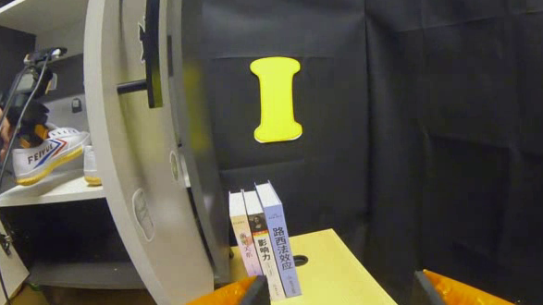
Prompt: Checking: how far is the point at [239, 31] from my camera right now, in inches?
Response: Approx. 32.9 inches.

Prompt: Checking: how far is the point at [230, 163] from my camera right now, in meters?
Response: Approx. 0.902 meters.

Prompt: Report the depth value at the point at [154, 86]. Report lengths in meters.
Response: Approx. 0.220 meters.

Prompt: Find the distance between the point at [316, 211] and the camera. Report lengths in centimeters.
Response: Approx. 103.4 centimeters.

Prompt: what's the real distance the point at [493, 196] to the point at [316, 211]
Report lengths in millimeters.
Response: Approx. 610 millimeters.

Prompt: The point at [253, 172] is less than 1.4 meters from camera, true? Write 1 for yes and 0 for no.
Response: 1

